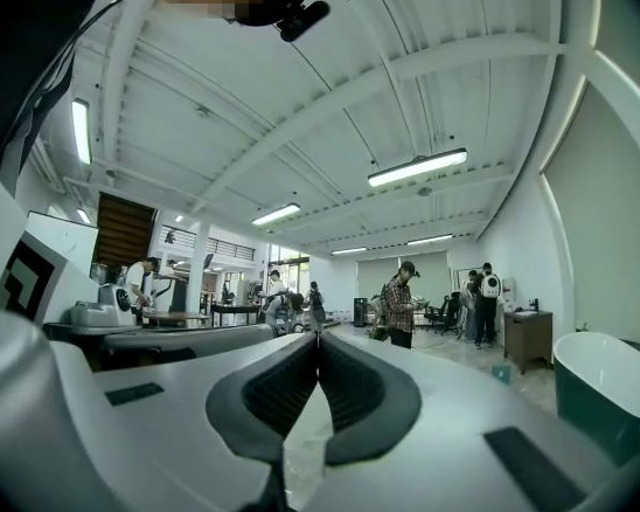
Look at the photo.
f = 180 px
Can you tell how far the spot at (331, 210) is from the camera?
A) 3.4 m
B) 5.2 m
A
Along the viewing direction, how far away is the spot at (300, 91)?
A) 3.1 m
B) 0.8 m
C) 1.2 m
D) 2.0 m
C
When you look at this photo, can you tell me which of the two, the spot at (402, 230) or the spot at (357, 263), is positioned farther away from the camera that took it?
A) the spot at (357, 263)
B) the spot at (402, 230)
A
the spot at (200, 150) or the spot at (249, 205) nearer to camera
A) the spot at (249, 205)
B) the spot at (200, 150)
B
